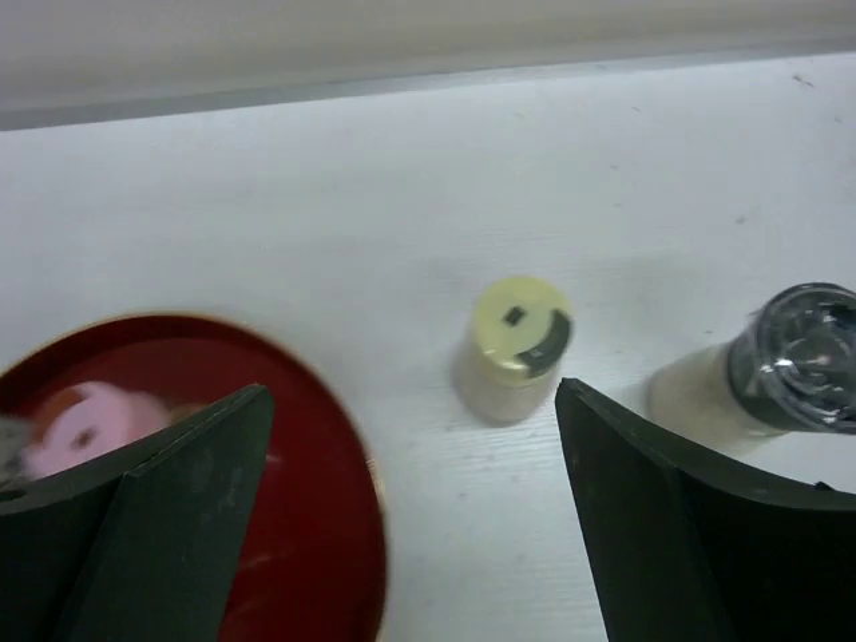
the yellow-green-capped bottle near [515, 348] distance along gripper axis ... 6 cm
the yellow-green-capped bottle near [515, 348] left or right of hand ... right
